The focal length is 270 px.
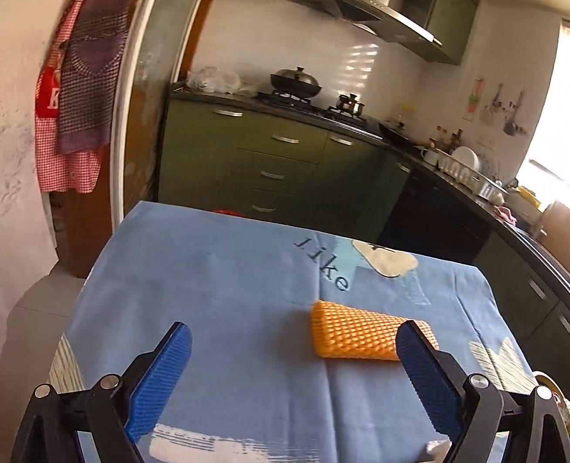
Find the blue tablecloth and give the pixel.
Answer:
[223, 272]

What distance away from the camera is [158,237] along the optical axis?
0.919ft

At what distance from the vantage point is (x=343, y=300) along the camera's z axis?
0.300 m

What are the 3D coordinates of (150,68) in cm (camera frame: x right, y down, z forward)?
(-50.7, -63.0, 79.1)

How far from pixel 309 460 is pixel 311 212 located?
1570mm

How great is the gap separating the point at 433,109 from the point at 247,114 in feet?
4.673

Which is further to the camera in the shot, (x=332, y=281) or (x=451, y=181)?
(x=451, y=181)

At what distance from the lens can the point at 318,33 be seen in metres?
1.509

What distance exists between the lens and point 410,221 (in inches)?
51.05

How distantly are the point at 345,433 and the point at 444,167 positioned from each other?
159.2cm

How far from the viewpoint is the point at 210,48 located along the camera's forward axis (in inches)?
56.42

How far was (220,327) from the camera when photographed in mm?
220

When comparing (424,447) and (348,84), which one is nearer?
(424,447)

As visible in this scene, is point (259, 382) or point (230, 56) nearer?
point (259, 382)

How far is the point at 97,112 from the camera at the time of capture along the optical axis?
61.2 cm

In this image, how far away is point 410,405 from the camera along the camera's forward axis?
0.637 feet

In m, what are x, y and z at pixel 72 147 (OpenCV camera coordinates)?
(-0.666, -0.281, 0.620)

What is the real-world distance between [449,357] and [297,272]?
0.234 meters
